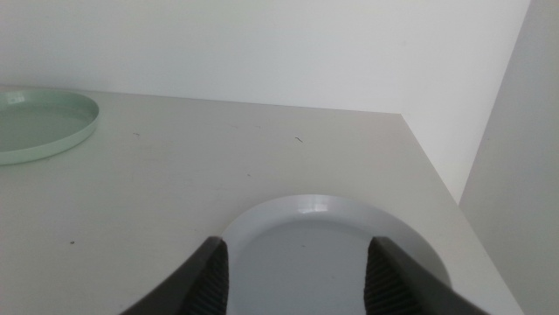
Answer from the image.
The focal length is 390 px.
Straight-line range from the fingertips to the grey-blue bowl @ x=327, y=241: 24.9 cm.
